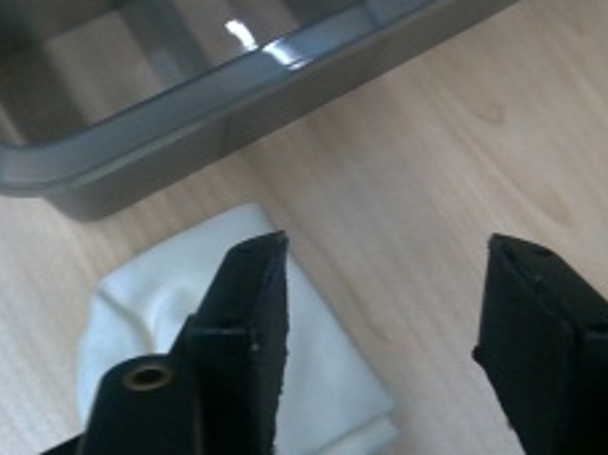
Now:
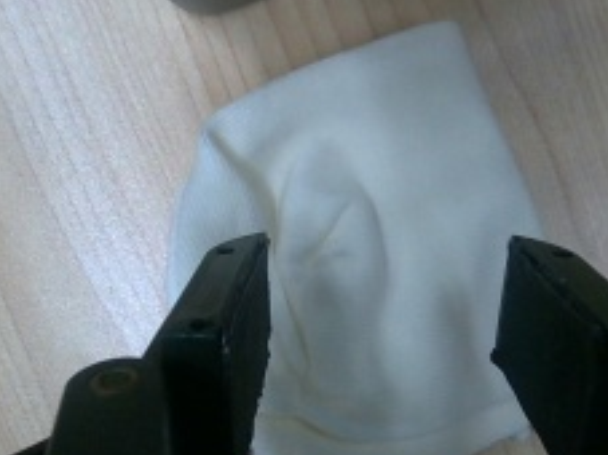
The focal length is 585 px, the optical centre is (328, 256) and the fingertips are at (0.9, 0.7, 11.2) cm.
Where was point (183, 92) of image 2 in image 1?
[77, 274]
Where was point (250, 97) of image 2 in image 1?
[124, 267]
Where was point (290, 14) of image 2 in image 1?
[148, 213]
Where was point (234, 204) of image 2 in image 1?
[121, 336]
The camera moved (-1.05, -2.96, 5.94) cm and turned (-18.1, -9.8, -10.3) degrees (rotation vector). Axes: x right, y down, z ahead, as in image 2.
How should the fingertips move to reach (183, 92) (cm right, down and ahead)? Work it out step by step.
Match in image 1: (77, 274)
Lens distortion: small
With the camera's turn undone = (77, 274) rotated by (18.1, 9.8, 10.3) degrees = (196, 52)
Disparity in y = 52 − 92 = -40 px
Pixels from centre = 52 − 256 = -204 px
Depth = (focal length × move down − pixels from centre × move ahead) ÷ disparity = (585 × (-2.96) − (-204) × 5.94) ÷ (-40) = (-1731.6 − (-1211.76)) ÷ (-40) = -519.84 ÷ (-40) = 13.0 cm
Right of the camera = (x − centre x) × depth ÷ focal length = (183 − 328) × 13.0 ÷ 585 = -3.2 cm
Down from the camera = (y − centre y) × depth ÷ focal length = (92 − 256) × 13.0 ÷ 585 = -3.6 cm
Offset = (right, down, depth) − fingertips = (-3.2, -3.6, 13.0) − (0.9, 0.7, 11.2) = (-4.1, -4.3, 1.8) cm
Between the fingers? no
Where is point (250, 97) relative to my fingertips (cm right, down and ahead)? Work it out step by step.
Match in image 1: (124, 267)
Lens distortion: small
With the camera's turn undone = (124, 267) rotated by (18.1, 9.8, 10.3) degrees = (242, 52)
Disparity in y = 52 − 97 = -45 px
Pixels from centre = 52 − 256 = -204 px
Depth = (focal length × move down − pixels from centre × move ahead) ÷ disparity = (585 × (-2.96) − (-204) × 5.94) ÷ (-45) = (-1731.6 − (-1211.76)) ÷ (-45) = -519.84 ÷ (-45) = 11.6 cm
Right of the camera = (x − centre x) × depth ÷ focal length = (250 − 328) × 11.6 ÷ 585 = -1.5 cm
Down from the camera = (y − centre y) × depth ÷ focal length = (97 − 256) × 11.6 ÷ 585 = -3.2 cm
Offset = (right, down, depth) − fingertips = (-1.5, -3.2, 11.6) − (0.9, 0.7, 11.2) = (-2.4, -3.9, 0.4) cm
Between the fingers? no
